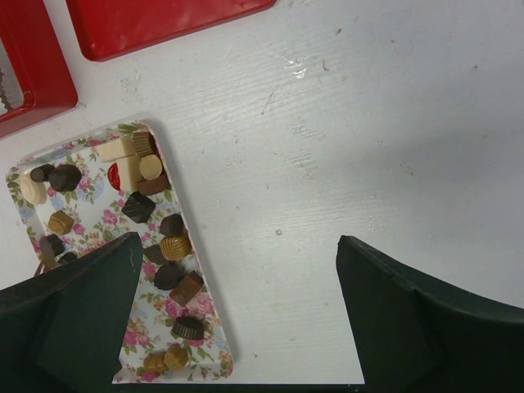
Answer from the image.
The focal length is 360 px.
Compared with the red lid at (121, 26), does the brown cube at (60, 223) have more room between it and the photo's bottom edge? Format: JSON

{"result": "no"}

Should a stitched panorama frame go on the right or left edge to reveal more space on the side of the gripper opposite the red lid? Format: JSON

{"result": "right"}

